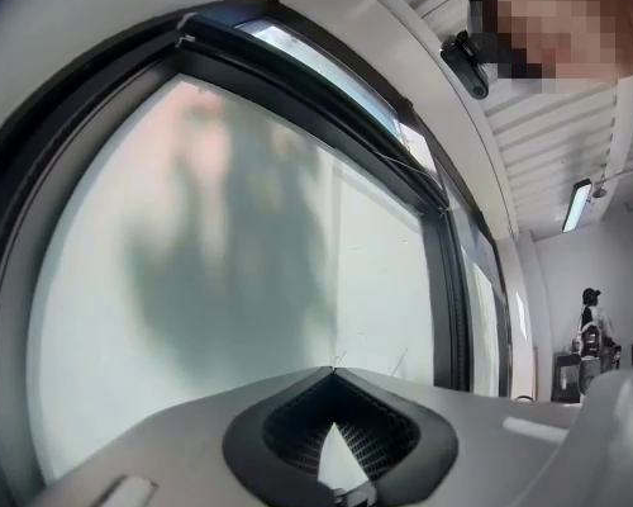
Range to the spot at pixel (203, 360)? No need to be exact.
=> 184 millimeters
Which is the far one, the spot at pixel (196, 328) or the spot at pixel (481, 123)?
=> the spot at pixel (481, 123)
Which object has the greater depth, the spot at pixel (163, 238) or the spot at pixel (275, 228)?
=> the spot at pixel (275, 228)
distance the spot at pixel (212, 186) and the spot at pixel (275, 228)
No need to be exact.
=> 112 millimeters
Less than 630 millimeters between the lens and the spot at pixel (286, 274)? (Y/N)
=> Y
I want to know how far the spot at pixel (212, 186) is from the camera. No need to be exact.
=> 255 millimeters
